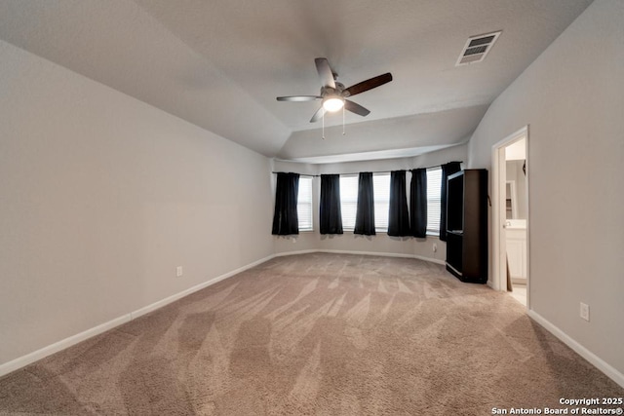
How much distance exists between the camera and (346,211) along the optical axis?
602cm

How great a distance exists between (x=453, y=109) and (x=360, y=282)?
3.08m

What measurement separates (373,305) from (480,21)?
2.97m

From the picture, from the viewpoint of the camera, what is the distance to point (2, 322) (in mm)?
1651

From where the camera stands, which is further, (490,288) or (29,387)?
(490,288)

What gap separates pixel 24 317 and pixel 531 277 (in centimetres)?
466

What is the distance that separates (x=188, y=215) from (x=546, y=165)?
425 centimetres

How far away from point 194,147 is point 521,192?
553 centimetres

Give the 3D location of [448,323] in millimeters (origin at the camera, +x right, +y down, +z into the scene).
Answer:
(1421, 1203, 2293)

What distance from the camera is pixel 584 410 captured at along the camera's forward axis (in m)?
1.30

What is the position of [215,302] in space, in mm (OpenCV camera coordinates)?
(-1253, 1234, 2885)

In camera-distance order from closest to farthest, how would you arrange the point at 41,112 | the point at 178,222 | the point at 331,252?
the point at 41,112 < the point at 178,222 < the point at 331,252

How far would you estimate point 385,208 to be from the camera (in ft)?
18.5

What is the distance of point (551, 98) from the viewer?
2.06 meters

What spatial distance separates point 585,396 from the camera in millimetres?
1385

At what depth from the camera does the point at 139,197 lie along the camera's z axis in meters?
2.60

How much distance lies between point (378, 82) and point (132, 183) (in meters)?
2.85

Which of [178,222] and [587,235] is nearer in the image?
[587,235]

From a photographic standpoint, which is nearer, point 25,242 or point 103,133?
point 25,242

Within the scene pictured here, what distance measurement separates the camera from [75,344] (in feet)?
6.60

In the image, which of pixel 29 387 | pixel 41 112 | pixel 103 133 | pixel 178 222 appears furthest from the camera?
pixel 178 222

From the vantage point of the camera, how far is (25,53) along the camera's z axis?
5.83ft

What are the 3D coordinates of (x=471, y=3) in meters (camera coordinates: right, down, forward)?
(1.18, -1.52, 1.64)
